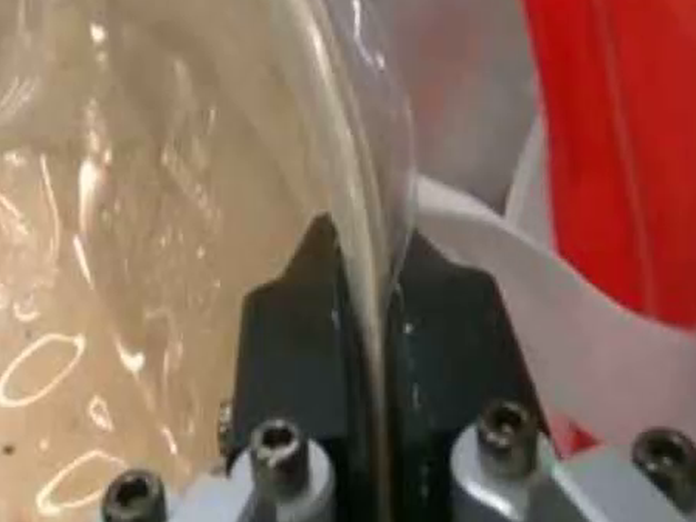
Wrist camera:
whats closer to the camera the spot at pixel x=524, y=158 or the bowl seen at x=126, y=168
spot at pixel x=524, y=158

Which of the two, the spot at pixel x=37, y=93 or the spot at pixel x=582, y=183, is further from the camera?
spot at pixel x=37, y=93

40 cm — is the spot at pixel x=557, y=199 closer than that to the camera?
yep

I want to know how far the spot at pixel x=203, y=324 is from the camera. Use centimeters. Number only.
18.4

